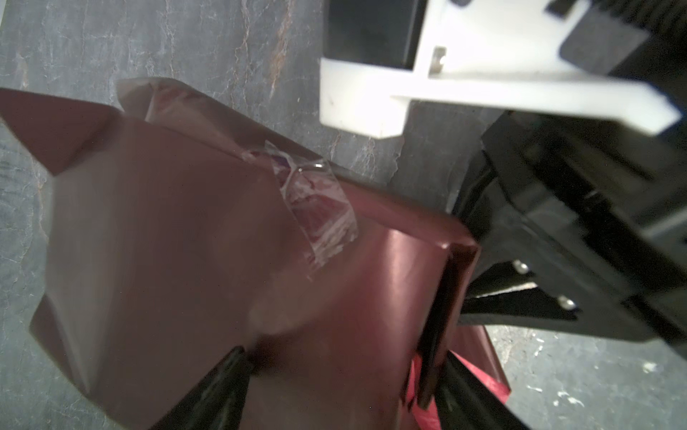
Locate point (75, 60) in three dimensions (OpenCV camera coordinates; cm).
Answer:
(-24.4, -13.6, 22.1)

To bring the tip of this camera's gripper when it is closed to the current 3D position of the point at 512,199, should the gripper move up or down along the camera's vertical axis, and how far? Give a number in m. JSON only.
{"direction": "up", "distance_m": 0.056}

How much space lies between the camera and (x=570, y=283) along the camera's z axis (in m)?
0.07

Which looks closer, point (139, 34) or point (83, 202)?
point (83, 202)

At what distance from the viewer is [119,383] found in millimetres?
114

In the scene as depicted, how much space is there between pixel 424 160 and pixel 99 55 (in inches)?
11.52

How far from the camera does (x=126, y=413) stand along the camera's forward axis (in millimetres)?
114

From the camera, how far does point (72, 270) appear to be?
4.74 inches

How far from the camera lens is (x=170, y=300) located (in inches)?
4.05

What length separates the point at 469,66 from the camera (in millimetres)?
66

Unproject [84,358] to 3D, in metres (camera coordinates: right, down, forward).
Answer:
(-0.130, 0.067, 0.121)

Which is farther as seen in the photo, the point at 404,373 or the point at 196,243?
the point at 196,243

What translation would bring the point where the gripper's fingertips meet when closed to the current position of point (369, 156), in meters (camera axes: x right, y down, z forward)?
(0.018, -0.088, 0.062)

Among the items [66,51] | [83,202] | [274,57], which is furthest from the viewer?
[66,51]

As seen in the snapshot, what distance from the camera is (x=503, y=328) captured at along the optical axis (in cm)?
14.1

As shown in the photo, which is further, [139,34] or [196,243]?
[139,34]

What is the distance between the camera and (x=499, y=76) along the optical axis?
0.06 m

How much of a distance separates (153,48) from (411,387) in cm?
28.3

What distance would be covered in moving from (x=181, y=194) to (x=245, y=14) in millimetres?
154

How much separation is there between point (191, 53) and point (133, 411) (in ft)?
0.73

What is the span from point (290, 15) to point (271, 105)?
0.06 meters

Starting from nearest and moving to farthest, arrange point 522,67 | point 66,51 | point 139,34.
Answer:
point 522,67 < point 139,34 < point 66,51

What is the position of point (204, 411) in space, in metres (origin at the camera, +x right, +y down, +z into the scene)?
(-0.037, 0.048, 0.064)

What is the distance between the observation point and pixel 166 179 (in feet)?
0.33

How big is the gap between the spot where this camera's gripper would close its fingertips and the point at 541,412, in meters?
0.13

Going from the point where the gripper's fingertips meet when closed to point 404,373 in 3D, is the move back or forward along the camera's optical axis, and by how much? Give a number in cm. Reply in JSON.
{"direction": "back", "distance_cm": 1.8}

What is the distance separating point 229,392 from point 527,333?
6.13 inches
